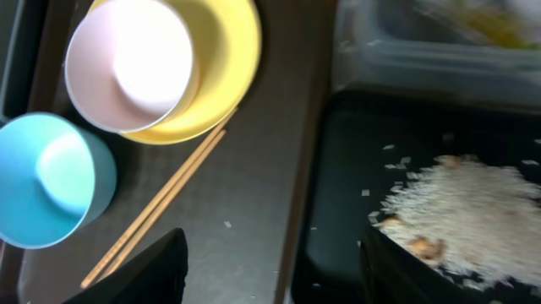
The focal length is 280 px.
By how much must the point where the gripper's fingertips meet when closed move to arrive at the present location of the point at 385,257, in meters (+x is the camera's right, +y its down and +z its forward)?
(0.033, -0.005, -0.020)

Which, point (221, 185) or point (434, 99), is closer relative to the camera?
point (434, 99)

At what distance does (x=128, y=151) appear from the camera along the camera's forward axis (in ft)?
0.930

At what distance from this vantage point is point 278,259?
0.847 feet

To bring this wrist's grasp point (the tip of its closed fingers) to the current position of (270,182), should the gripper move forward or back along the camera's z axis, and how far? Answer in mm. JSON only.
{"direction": "forward", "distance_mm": 168}

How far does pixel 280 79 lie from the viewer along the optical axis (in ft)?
0.877

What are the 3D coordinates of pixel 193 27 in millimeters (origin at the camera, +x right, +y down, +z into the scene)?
(-76, -126, 278)

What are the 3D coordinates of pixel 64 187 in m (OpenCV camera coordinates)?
(-0.216, 0.039, 0.289)

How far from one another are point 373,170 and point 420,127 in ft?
0.189

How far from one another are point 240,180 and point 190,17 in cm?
17.4

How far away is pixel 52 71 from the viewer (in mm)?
298

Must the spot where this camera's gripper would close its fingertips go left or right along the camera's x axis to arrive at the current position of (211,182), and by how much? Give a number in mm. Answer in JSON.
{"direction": "left", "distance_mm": 55}

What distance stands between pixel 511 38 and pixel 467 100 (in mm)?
78

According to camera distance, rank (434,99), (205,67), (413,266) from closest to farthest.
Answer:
(413,266) → (434,99) → (205,67)

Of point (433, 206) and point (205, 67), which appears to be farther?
point (205, 67)

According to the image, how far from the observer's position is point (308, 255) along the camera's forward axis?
0.836 feet

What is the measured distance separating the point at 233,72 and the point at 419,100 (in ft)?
0.551

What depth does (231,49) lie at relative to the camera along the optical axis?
0.269 meters

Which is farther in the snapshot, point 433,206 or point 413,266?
point 433,206

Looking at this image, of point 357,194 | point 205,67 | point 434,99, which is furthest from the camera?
point 205,67

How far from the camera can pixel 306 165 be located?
0.259 m

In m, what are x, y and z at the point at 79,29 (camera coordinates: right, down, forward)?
(-0.171, -0.110, 0.246)

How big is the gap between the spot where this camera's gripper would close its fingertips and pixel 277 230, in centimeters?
17.0

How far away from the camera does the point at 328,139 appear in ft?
0.844

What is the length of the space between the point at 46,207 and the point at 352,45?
0.348 m

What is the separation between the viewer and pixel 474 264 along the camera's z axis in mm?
235

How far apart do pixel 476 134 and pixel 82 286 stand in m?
0.410
